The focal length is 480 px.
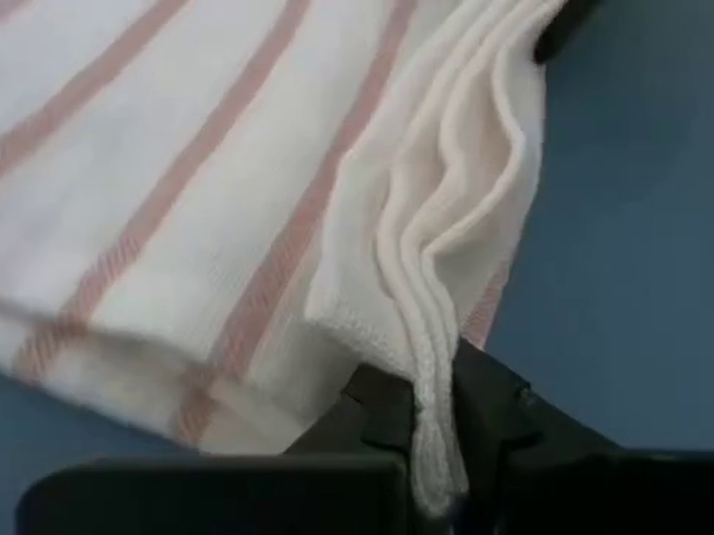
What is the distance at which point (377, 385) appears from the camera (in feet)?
0.247

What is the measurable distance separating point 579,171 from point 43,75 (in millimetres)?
161

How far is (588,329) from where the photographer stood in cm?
13.2

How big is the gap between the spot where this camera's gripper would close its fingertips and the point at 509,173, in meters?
0.053

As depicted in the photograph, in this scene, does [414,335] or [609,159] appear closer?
[414,335]

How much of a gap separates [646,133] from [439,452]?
0.509 feet

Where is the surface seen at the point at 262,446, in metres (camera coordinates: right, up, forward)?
(-0.020, -0.037, 0.100)

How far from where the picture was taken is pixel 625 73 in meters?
0.186

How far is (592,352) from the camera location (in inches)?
5.10

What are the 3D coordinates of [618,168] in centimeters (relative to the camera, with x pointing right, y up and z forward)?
(8.9, 3.4, 16.2)

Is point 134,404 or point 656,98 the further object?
point 656,98

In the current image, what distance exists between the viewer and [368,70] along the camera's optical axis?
0.145 metres

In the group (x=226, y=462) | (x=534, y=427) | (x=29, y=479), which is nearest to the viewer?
(x=226, y=462)

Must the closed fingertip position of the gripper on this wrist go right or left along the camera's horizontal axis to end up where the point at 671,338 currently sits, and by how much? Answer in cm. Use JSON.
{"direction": "right", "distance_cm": 7.9}

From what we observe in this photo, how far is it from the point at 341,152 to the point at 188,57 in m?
0.056

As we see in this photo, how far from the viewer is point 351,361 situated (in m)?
0.104

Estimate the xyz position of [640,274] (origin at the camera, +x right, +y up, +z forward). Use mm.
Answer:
(87, -2, 144)

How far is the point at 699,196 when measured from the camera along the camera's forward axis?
16.5 centimetres

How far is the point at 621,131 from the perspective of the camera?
171mm

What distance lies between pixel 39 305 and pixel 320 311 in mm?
61

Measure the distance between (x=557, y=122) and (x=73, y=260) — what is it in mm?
152

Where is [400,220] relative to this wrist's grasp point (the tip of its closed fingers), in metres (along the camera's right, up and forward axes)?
(-0.003, 0.031, 0.003)

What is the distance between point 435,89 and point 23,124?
108mm

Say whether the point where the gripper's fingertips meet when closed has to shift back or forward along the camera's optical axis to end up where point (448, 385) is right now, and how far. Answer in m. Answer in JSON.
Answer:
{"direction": "back", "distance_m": 0.031}

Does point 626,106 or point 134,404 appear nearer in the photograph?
point 134,404

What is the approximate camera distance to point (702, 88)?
19.4 cm

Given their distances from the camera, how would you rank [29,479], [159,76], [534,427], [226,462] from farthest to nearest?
1. [159,76]
2. [29,479]
3. [534,427]
4. [226,462]
